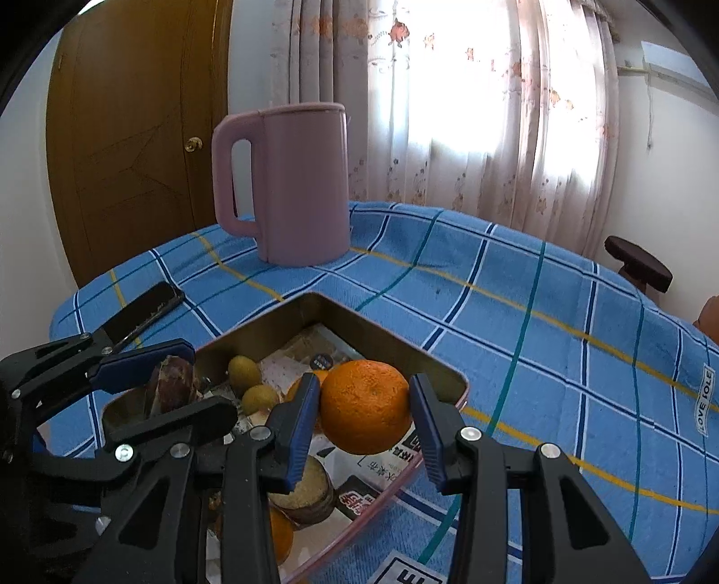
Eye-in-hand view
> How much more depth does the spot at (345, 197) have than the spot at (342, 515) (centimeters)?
The spot at (345, 197) is farther by 23.3 centimetres.
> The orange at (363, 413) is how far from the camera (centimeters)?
10.7 centimetres from the camera.
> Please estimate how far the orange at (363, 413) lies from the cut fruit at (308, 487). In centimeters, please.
It's about 4.9 centimetres.
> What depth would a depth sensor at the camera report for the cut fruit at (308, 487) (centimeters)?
It's 10.9 centimetres away.
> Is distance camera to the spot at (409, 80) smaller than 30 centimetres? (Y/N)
N
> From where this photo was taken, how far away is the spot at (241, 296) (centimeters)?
29.1 centimetres.
